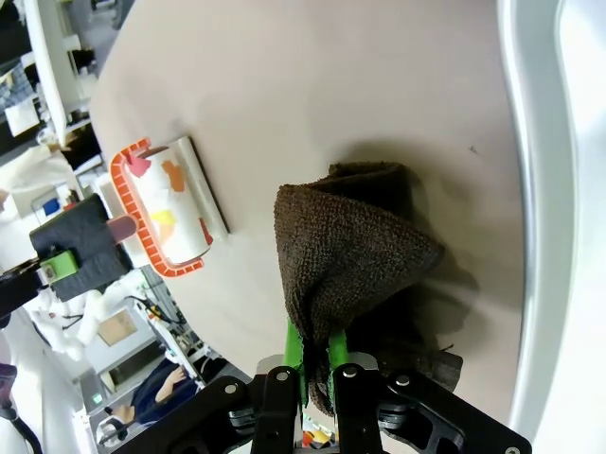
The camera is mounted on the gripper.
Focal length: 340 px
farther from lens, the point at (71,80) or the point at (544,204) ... the point at (71,80)
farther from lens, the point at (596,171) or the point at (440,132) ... the point at (440,132)
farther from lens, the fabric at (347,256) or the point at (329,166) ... the point at (329,166)
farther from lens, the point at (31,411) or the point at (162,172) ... the point at (31,411)
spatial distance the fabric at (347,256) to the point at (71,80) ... 162 centimetres
